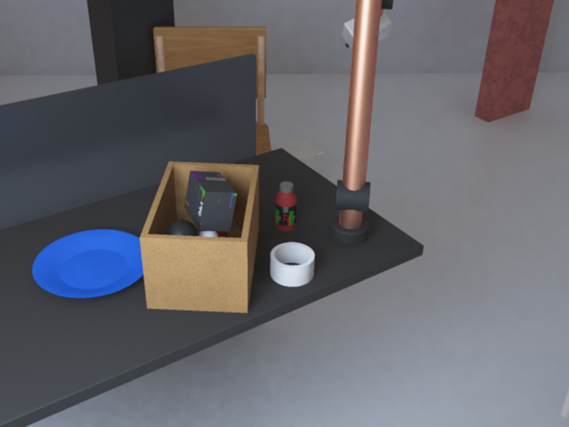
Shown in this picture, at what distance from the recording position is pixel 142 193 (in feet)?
5.805

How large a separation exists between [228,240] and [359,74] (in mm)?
449

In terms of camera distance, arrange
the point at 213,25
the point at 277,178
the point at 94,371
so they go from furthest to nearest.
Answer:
the point at 213,25
the point at 277,178
the point at 94,371

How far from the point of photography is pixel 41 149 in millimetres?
1751

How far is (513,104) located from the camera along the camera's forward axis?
4045 millimetres

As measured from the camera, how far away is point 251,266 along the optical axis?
1.443 meters

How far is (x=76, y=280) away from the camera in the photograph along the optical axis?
1459mm

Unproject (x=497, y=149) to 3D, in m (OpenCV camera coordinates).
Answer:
(1.125, -0.336, 3.706)

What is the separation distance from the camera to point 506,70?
3866 millimetres

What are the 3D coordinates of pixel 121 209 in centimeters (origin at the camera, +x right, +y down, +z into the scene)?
(-39.4, -0.9, 170.2)

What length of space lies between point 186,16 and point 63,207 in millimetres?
2728

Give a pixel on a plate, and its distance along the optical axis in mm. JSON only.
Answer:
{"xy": [89, 263], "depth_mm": 1508}

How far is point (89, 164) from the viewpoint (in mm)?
1847

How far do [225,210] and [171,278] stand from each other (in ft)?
0.572

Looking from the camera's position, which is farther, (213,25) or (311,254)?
(213,25)

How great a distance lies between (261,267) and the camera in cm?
151.8

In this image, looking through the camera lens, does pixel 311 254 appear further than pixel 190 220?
No

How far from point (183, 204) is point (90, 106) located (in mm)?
399
